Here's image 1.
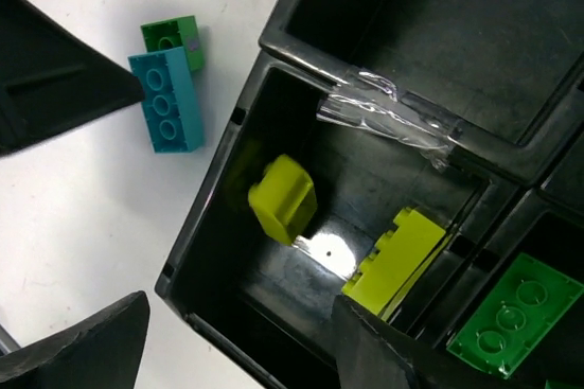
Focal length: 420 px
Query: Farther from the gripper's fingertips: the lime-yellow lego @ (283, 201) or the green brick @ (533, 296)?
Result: The green brick.
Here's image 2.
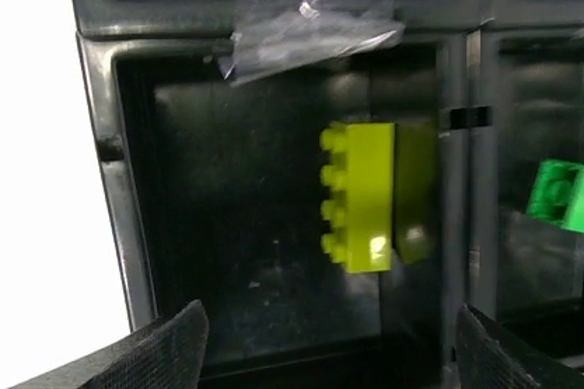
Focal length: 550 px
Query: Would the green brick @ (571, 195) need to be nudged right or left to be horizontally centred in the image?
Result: Left.
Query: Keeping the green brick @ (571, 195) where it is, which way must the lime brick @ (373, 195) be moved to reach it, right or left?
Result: Right.
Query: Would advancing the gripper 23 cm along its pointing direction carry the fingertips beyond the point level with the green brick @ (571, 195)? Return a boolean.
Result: True
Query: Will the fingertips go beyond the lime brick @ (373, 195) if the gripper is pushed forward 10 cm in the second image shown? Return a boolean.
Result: True
